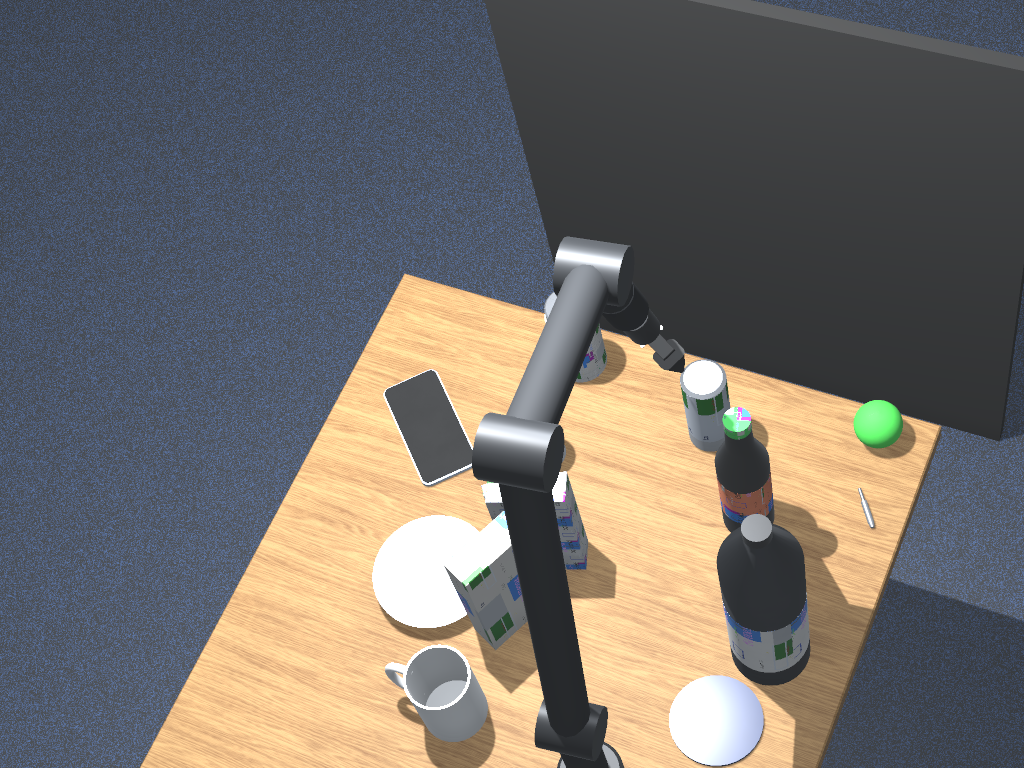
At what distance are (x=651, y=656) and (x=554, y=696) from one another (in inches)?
12.49

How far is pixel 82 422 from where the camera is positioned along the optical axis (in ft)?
10.086

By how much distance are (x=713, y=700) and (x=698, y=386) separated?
0.352 m

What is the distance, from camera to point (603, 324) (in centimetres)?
297.5

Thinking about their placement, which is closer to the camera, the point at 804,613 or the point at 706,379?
the point at 804,613

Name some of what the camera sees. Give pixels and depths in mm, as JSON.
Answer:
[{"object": "box", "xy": [489, 583], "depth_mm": 1909}, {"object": "mug", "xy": [440, 687], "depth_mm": 2012}]

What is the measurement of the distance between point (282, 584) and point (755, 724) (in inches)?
23.21

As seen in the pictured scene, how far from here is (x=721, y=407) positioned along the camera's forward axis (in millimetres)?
2028

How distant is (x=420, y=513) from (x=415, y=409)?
142 millimetres

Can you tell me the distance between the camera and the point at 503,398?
219.8cm

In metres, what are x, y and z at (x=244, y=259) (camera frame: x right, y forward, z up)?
(-0.485, 3.196, 0.226)

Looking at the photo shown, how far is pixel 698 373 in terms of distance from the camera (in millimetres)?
2013

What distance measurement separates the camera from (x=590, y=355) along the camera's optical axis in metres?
2.138

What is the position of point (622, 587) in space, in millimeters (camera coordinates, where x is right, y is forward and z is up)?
(128, 2041, -236)

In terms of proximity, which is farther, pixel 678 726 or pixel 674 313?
pixel 674 313

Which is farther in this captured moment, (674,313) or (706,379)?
(674,313)

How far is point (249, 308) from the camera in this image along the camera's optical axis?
313.8 centimetres

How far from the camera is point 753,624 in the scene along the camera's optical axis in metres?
1.807
